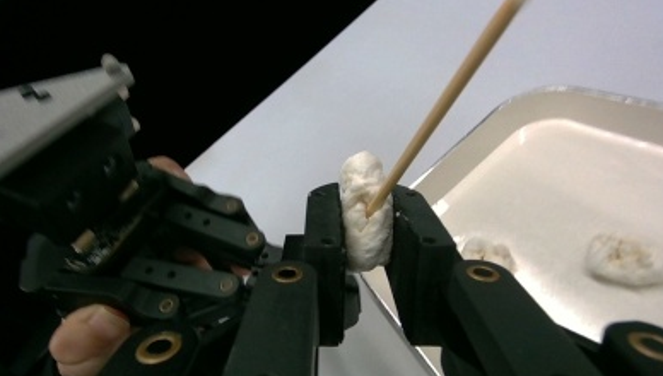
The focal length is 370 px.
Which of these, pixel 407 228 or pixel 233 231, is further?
pixel 233 231

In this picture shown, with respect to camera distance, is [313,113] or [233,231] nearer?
[233,231]

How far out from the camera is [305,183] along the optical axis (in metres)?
0.320

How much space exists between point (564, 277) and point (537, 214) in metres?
0.036

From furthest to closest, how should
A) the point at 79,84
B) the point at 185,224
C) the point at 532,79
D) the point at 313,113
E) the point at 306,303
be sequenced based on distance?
the point at 313,113 → the point at 532,79 → the point at 185,224 → the point at 79,84 → the point at 306,303

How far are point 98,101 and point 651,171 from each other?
0.224m

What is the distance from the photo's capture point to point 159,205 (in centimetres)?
16.1

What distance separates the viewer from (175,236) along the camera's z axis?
16.2 cm

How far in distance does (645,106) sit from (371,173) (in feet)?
0.479

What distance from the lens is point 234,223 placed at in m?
0.157

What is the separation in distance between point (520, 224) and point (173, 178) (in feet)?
0.547

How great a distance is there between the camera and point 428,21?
1.270 ft

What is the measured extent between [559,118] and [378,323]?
0.495 feet

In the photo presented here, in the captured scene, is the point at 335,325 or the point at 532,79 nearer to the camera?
the point at 335,325

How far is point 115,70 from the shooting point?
130 millimetres

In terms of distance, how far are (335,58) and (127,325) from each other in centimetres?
39.8

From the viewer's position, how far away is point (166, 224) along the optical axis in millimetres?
159

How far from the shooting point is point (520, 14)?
300mm

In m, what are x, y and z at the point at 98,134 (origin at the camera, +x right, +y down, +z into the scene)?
(-0.085, -0.020, 0.135)

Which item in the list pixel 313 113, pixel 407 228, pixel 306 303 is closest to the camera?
pixel 306 303

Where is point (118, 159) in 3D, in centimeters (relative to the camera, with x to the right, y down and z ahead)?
(-8.2, -1.1, 14.2)

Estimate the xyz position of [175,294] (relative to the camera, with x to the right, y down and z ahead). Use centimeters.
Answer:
(-5.8, 4.0, 13.7)

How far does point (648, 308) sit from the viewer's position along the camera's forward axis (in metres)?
0.133
